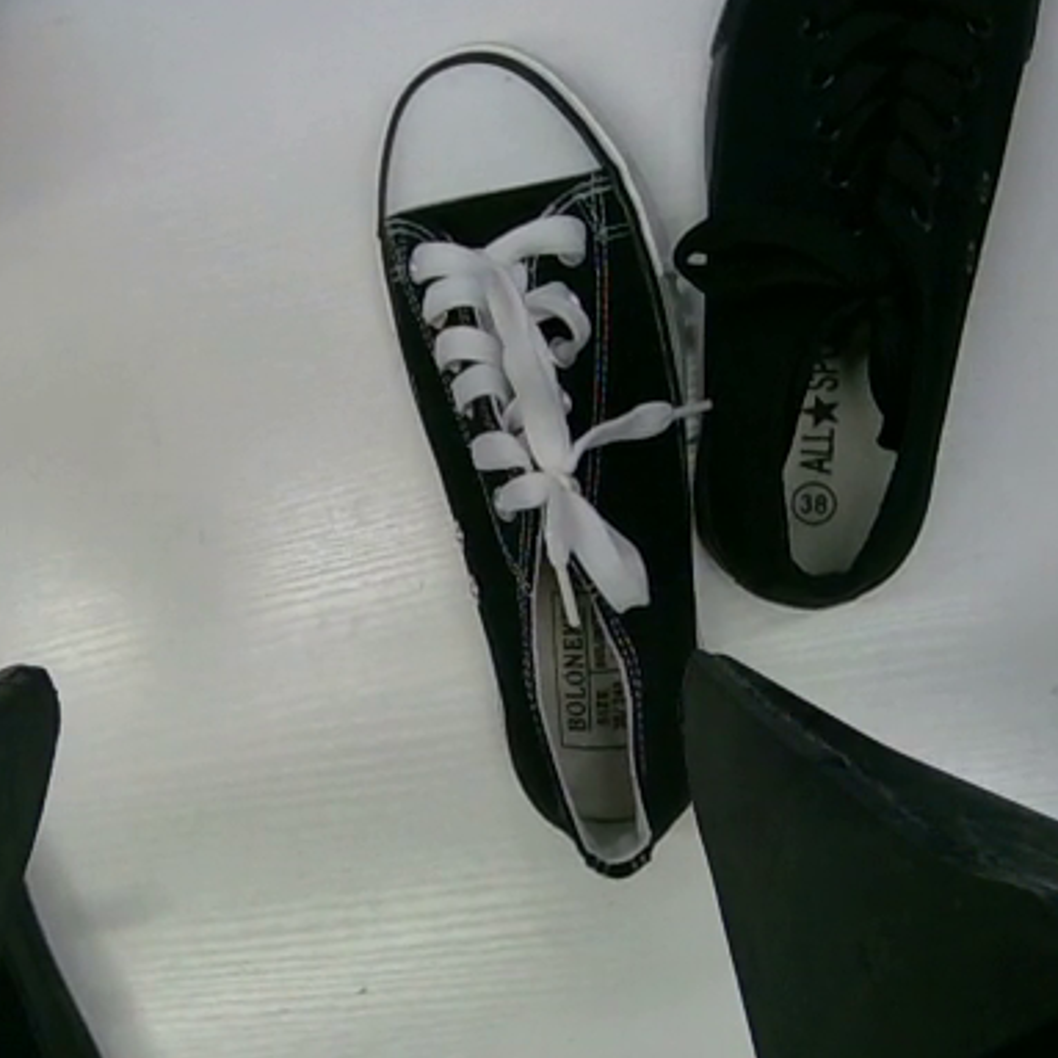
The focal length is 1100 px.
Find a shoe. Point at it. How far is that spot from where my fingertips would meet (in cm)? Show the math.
Where the fingertips would meet: at (364, 685), depth ≈ 14.9 cm
Shoe: at (879, 17), depth ≈ 29.8 cm
Forward = object depth − fingertip depth = 29.8 − 14.9 = 14.9 cm
Right of the fingertips ≈ 13.7 cm
Down from the fingertips ≈ -16.4 cm
Total distance = √(forward² + right² + down²) = √(14.9² + 13.7² + (-16.4)²) = 26.1 cm
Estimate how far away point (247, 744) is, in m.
0.387
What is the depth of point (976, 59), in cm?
29.3
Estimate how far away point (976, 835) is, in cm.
8.4
